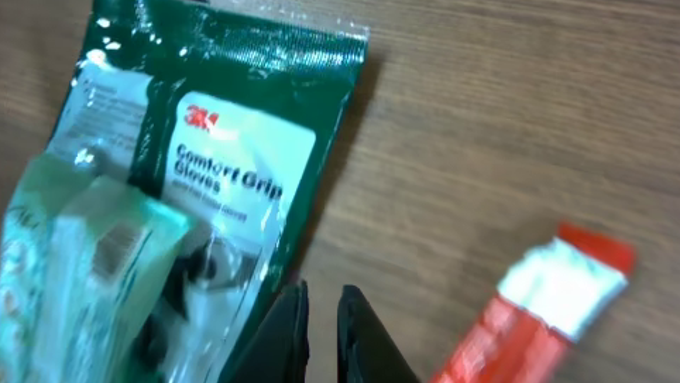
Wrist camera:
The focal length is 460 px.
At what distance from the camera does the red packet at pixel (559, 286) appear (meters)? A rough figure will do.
0.14
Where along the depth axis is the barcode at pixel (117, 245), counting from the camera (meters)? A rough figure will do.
0.17
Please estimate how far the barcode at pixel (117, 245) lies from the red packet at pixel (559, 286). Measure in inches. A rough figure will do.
6
